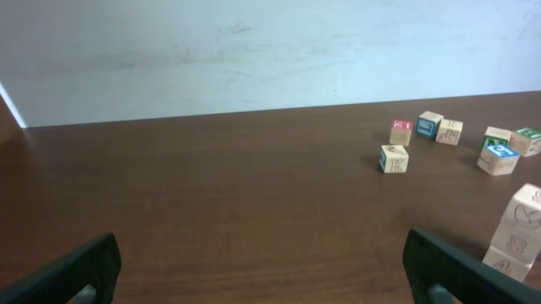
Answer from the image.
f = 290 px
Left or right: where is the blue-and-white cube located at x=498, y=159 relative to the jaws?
Right

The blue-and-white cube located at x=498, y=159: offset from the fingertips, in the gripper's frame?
0.316 m right, 0.117 m down, 0.268 m forward

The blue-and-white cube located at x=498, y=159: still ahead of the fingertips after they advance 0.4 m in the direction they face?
No

